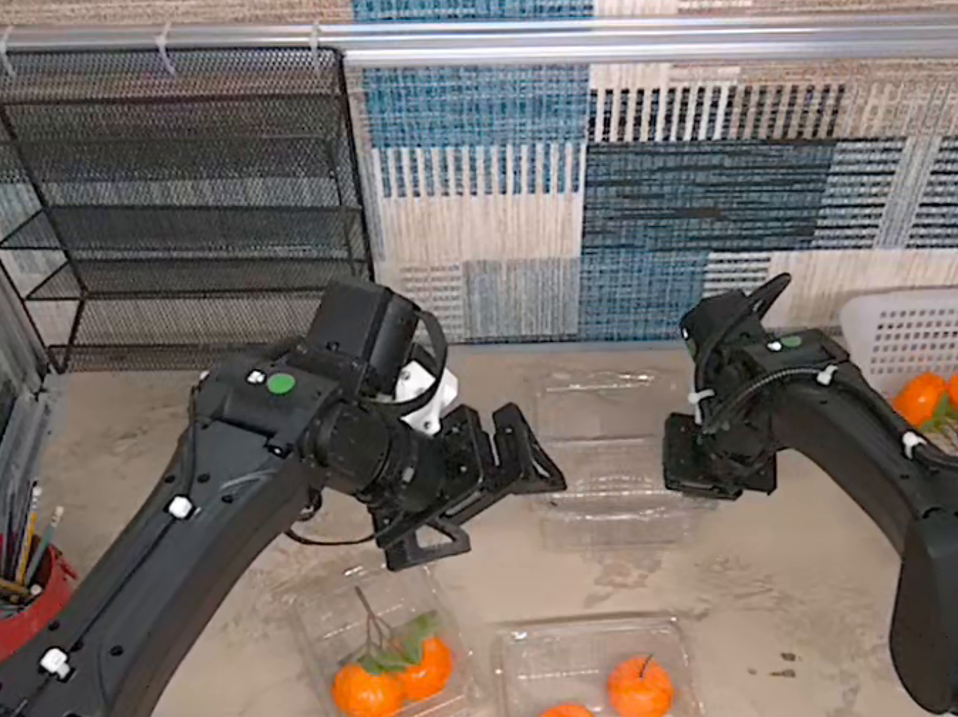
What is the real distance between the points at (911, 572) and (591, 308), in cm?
66.1
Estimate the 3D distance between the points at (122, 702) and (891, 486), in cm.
47.0
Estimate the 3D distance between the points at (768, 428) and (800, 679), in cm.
28.8
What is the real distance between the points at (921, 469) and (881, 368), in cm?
52.8
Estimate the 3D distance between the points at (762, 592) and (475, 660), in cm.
29.4
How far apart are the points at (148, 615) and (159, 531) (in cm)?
4.7
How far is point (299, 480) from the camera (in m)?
0.565
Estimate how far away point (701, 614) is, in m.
1.013
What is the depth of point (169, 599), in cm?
50.3
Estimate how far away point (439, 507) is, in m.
0.716
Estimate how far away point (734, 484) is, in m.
0.943
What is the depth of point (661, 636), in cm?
93.3
